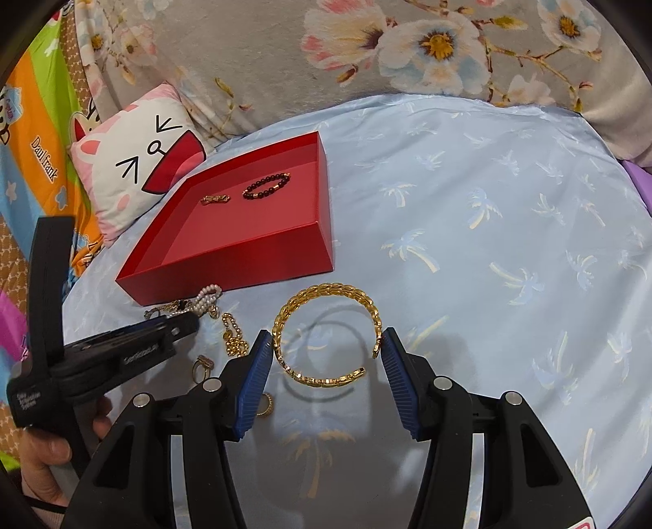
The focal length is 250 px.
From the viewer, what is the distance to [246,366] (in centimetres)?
8.9

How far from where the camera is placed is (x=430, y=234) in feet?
0.687

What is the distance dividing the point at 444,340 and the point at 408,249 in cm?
8.7

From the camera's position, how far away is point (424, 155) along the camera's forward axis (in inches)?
11.71

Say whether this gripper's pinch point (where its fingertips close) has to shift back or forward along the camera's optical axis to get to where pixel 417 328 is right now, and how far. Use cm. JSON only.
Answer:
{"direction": "forward", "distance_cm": 2.7}

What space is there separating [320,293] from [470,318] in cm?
10.2

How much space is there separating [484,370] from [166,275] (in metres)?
0.266

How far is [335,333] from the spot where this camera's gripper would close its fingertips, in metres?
0.042

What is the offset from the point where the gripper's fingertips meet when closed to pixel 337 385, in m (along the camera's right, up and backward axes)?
(0.004, -0.019, 0.012)

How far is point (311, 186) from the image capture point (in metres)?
0.314

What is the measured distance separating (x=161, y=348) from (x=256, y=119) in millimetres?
592

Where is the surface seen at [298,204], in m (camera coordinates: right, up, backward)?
(-0.034, 0.083, -0.291)

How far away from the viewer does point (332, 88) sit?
436mm

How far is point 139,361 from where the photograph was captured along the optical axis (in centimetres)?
10.5

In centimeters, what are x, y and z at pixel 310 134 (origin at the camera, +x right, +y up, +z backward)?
(-2.6, 20.8, -33.5)

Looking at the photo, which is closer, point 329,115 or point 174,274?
point 174,274

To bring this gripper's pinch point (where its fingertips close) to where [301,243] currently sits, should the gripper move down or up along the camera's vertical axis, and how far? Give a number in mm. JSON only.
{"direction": "up", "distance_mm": 59}

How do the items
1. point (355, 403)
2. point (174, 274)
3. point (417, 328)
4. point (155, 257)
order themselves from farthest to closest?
point (155, 257) → point (174, 274) → point (417, 328) → point (355, 403)

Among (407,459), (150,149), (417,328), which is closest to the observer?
(407,459)

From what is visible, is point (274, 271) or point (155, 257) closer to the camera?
point (274, 271)

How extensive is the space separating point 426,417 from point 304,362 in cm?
10.9

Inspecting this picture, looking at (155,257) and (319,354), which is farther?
(155,257)

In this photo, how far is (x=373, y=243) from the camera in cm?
21.9

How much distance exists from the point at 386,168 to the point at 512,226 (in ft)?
0.573

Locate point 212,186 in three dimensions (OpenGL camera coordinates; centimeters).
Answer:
(-19.7, 15.0, -38.5)

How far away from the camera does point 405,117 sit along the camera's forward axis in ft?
1.179

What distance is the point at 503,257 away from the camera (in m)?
0.171
